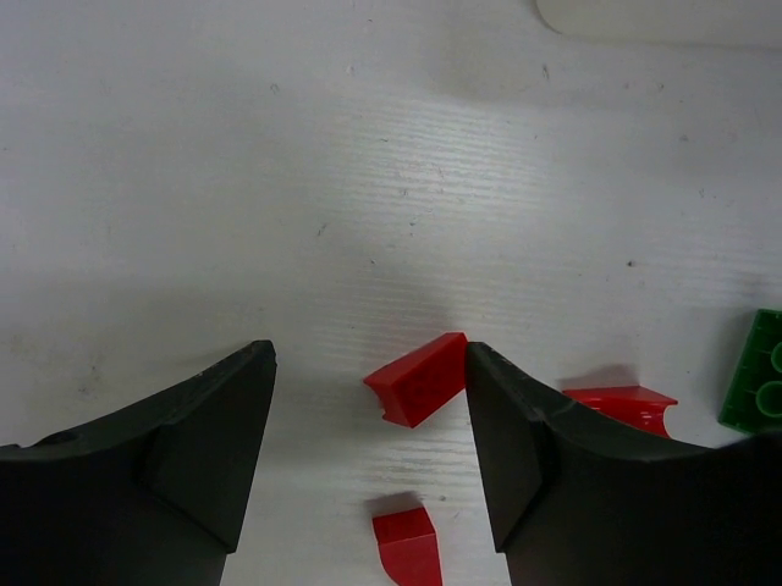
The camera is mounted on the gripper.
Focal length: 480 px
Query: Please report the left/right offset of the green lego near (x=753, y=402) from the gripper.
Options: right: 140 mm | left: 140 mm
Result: right: 140 mm
